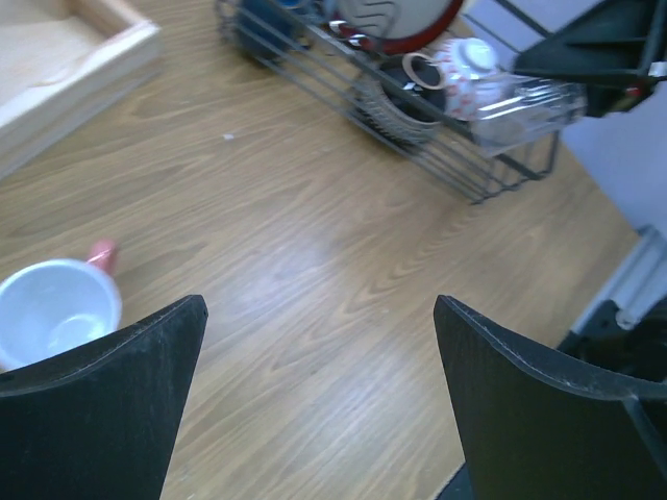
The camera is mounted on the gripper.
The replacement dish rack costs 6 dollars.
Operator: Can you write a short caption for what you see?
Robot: A robot's gripper hovers over a wooden table with a cup and a wire rack full of dishes.
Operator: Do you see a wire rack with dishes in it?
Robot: Yes, there is one.
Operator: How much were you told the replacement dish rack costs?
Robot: The replacement dish rack costs 6 dollars.
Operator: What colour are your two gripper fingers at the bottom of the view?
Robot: My two gripper fingers are black.
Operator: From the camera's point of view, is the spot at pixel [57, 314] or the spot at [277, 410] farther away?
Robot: The spot at [277, 410].
